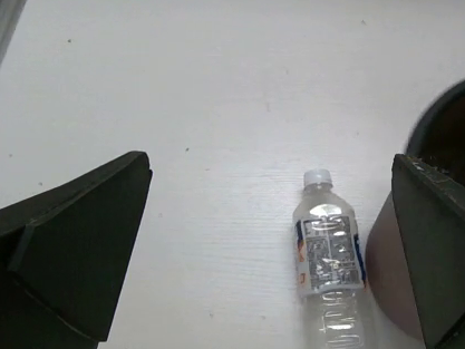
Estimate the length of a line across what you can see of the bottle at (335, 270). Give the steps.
Actual span ≈ 6.4 cm
Endpoints: (298, 276), (363, 266)
Span in the image = √((363 − 298)² + (276 − 266)²) = 66 px
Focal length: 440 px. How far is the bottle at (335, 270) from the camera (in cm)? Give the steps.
Depth = focal length × actual span / span in the image = 440 × 6.4 / 66 = 42.7 cm
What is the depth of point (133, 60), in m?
0.605
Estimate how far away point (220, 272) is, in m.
0.477
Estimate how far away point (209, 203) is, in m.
0.513
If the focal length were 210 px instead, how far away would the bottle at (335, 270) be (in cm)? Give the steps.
Depth = focal length × actual span / span in the image = 210 × 6.4 / 66 = 20.4 cm
